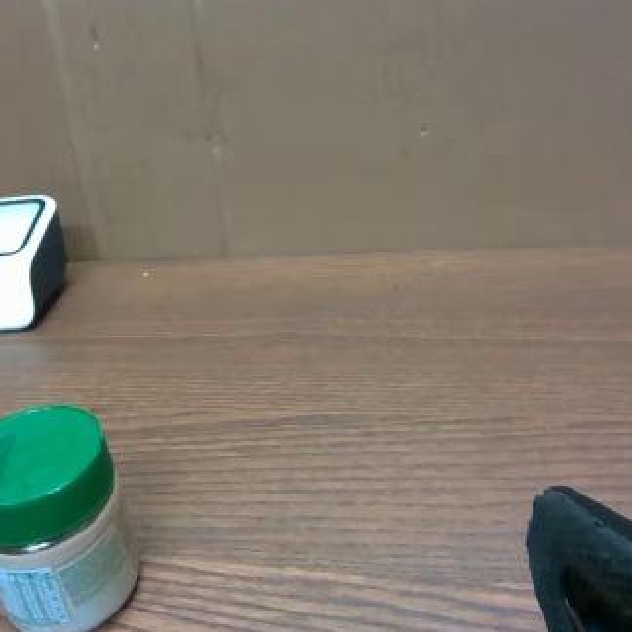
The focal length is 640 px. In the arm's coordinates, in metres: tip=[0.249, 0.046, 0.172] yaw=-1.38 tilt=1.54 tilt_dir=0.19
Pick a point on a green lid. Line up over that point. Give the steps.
Green lid: at (32, 471)
Spot straight below the gripper: below the image
Offset right in the image: about -0.097 m
Offset up in the image: about 0.132 m
Image right, in the arm's axes = (cos(yaw), sin(yaw)) = (cos(-1.38), sin(-1.38)) = (0.190, -0.982)
Image up, in the arm's axes = (-sin(yaw), cos(yaw)) = (0.982, 0.190)
Move = offset right * image right + offset up * image up = -0.097 * (0.190, -0.982) + 0.132 * (0.982, 0.190) = (0.111, 0.120) m
New position = tip + move = (0.249, 0.046) + (0.111, 0.120) = (0.360, 0.166) m
Distance to move = sqrt(0.111^2 + 0.120^2) = 0.163 m
Lined up already (within 0.02 m)? 0.163 >= 0.02, so no
